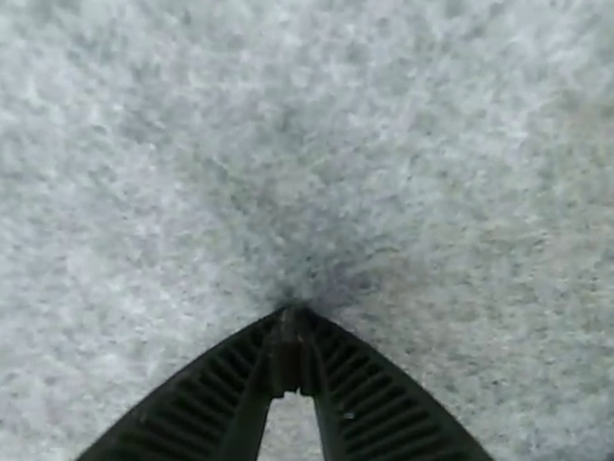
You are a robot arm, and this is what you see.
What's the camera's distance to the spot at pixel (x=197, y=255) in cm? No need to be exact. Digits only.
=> 11
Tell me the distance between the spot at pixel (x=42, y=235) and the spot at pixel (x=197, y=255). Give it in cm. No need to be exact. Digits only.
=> 3
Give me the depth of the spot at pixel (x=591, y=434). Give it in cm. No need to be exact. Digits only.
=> 13
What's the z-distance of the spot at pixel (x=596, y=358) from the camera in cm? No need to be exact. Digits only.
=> 12
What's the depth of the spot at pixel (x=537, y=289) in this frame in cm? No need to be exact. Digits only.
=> 11
